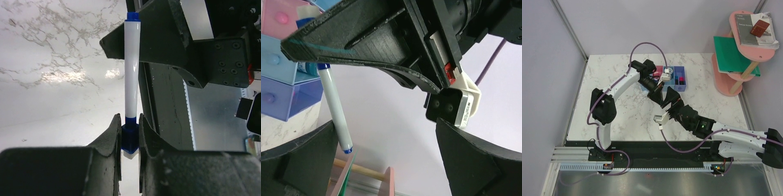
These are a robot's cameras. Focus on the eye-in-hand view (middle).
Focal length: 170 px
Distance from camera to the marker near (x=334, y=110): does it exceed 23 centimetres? nope
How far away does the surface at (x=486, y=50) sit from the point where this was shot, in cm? 60.7 centimetres
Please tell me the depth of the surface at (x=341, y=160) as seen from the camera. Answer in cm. 73.2 centimetres
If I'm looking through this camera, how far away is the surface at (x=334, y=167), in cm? 70.7 centimetres
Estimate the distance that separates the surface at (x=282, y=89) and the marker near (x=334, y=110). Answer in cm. 24.9 centimetres
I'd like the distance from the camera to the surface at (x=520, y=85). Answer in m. 0.643 metres
